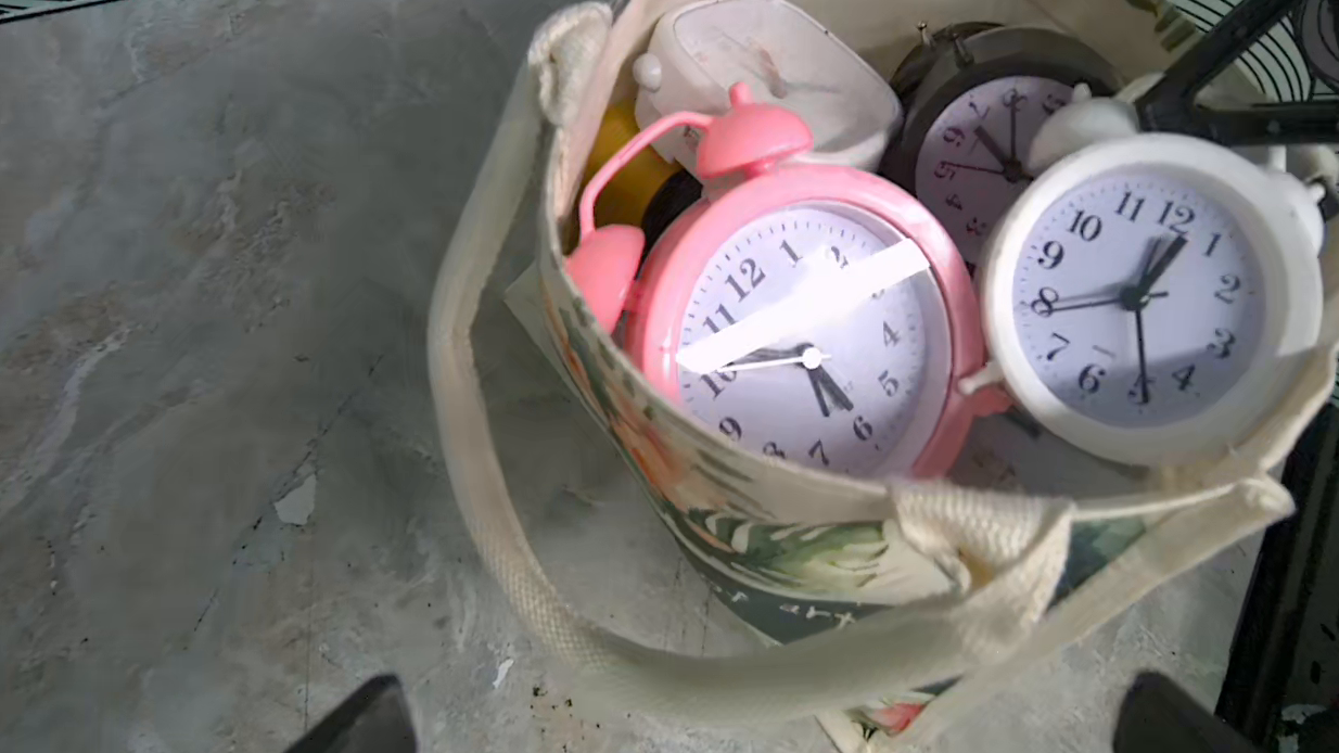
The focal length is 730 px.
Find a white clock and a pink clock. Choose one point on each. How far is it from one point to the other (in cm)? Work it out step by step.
White clock: pixel (1151, 273), depth ~ 22.2 cm
Pink clock: pixel (804, 314), depth ~ 22.3 cm
Difference across the image ~ 10.6 cm
Depth difference = 22.3 - 22.2 = 0.1 cm
Total distance = sqrt(difference across the image**2 + depth difference**2) = sqrt(10.6**2 + 0.1**2) = 10.6 cm
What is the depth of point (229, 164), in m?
0.39
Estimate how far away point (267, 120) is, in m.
0.41
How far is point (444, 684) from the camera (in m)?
0.30
